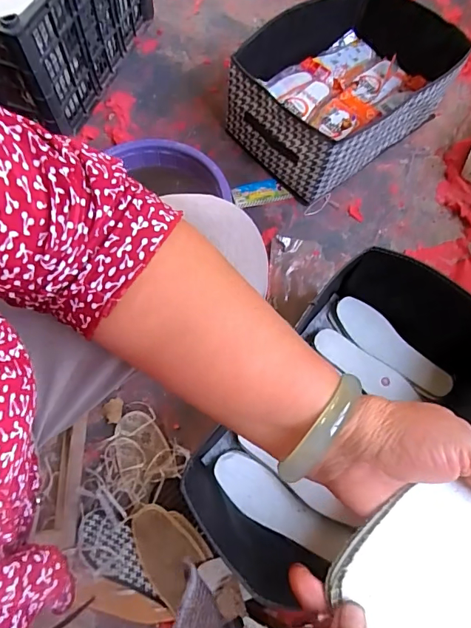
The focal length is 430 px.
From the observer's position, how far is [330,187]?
864 millimetres

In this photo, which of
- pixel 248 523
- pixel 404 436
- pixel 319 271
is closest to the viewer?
pixel 404 436

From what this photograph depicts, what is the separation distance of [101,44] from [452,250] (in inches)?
36.05

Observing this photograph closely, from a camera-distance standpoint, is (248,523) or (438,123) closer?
(248,523)

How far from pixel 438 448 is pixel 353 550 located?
7.2 cm

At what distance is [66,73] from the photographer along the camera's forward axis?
0.88 meters

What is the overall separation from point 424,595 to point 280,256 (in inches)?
26.04

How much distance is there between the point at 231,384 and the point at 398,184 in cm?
83.1

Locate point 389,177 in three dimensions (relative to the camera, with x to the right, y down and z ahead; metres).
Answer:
(0.342, -0.305, 0.932)

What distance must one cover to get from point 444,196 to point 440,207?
0.03 m

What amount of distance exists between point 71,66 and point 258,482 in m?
0.92

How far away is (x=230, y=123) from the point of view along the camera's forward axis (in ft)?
3.02

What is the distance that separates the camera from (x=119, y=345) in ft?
0.89

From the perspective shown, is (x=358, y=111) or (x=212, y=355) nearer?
(x=212, y=355)

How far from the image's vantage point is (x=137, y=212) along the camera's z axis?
25.8 cm

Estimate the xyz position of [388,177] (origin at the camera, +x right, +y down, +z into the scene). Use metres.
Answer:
(0.341, -0.305, 0.933)

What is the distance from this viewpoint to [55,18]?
0.79 metres

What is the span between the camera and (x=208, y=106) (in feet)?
3.42

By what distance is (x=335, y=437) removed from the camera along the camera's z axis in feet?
0.81

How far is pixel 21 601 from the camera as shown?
249 millimetres

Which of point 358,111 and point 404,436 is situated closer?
point 404,436

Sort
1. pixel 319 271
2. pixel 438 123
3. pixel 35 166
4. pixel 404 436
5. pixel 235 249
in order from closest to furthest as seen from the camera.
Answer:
pixel 35 166 < pixel 404 436 < pixel 235 249 < pixel 319 271 < pixel 438 123

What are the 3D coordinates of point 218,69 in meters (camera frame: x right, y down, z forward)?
(-0.042, -0.625, 1.048)
